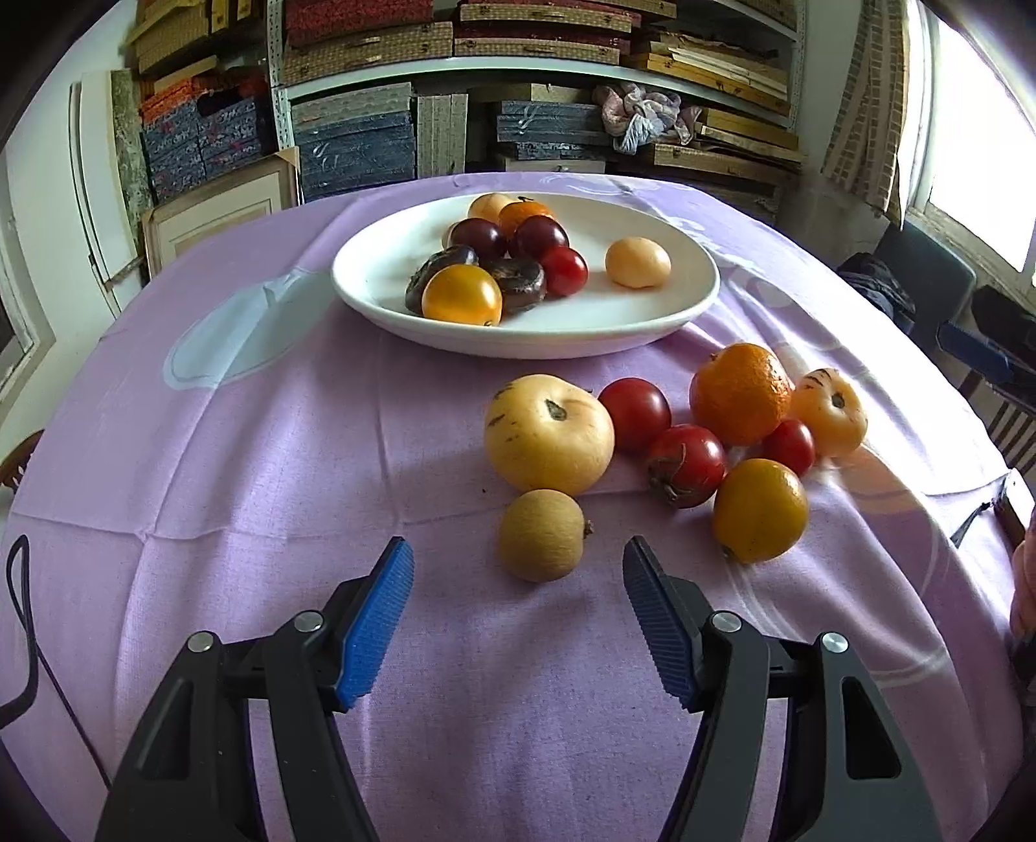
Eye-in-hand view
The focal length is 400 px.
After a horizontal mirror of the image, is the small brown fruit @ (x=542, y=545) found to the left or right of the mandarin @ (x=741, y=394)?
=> right
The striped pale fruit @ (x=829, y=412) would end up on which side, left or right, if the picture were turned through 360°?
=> right
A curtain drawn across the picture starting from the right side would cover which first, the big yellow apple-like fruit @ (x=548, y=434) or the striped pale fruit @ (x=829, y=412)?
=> the striped pale fruit
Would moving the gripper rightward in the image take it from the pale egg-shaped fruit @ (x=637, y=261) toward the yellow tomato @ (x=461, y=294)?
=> no
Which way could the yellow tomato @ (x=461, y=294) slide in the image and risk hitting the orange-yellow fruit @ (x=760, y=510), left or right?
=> right
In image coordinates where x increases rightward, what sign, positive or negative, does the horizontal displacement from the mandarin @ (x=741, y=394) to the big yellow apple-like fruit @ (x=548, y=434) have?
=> negative
